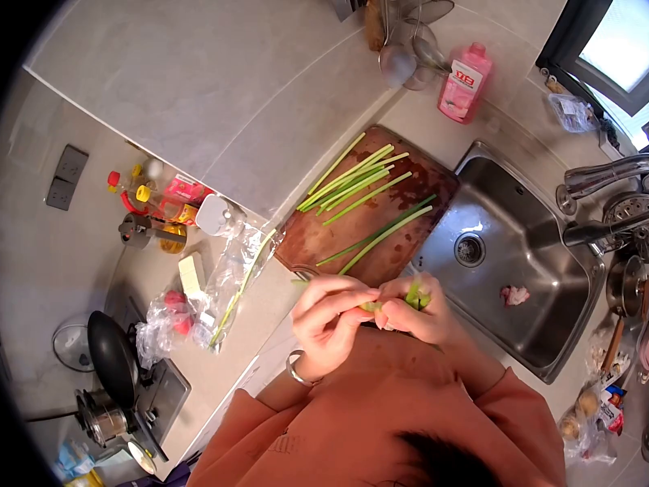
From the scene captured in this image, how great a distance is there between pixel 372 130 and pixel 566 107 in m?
0.471

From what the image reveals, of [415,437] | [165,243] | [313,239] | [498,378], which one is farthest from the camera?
[165,243]

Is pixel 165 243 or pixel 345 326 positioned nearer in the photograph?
pixel 345 326

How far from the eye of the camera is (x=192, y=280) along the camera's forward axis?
1.907 ft

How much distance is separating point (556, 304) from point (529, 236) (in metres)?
0.280

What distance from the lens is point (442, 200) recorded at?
0.484 meters

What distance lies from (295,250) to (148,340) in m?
0.517

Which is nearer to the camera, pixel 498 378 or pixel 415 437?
pixel 415 437

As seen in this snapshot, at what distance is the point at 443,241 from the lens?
2.280ft

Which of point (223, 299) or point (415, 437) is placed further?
point (223, 299)

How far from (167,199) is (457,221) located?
0.822 m

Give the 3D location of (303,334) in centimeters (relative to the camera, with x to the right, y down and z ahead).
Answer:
(-2.1, 8.2, 21.6)

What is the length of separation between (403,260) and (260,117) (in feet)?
1.252

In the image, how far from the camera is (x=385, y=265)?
0.500 meters

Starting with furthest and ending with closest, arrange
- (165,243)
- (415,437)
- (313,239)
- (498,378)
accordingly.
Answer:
(165,243) → (313,239) → (498,378) → (415,437)

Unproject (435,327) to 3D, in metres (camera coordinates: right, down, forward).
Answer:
(0.102, 0.080, 0.207)

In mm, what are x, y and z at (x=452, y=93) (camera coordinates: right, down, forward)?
(290, -363, 454)

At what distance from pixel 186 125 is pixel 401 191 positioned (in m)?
0.434

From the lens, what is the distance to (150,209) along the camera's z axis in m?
0.530

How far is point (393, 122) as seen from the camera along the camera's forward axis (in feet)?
1.863

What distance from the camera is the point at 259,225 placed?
0.526m

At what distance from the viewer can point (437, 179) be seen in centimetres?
49.0

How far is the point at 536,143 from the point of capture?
0.437 metres
